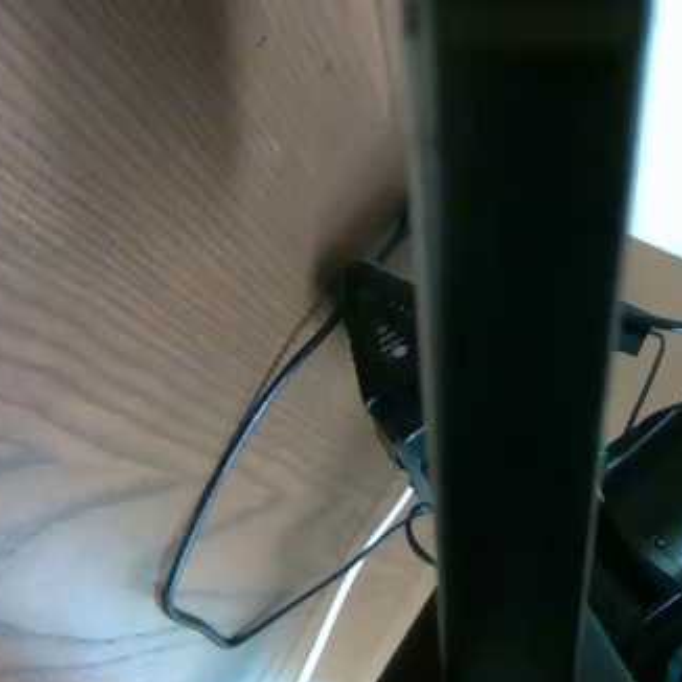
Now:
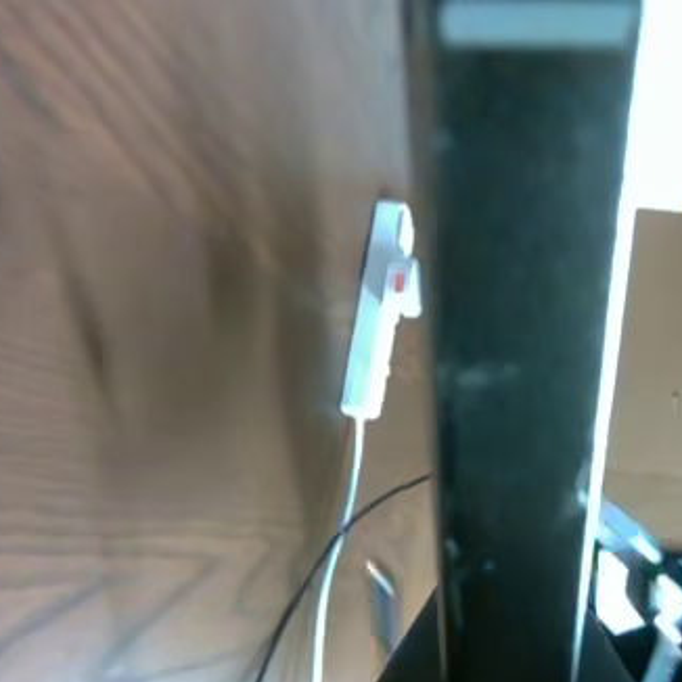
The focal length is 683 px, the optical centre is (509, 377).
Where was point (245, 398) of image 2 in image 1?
hidden
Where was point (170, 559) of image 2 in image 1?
[248, 479]
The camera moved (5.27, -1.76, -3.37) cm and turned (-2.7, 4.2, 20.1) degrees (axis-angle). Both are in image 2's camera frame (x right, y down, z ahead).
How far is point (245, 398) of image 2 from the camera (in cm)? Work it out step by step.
Match in image 1: hidden, so can't triangulate
Depth by eye ≈ 43.9 cm
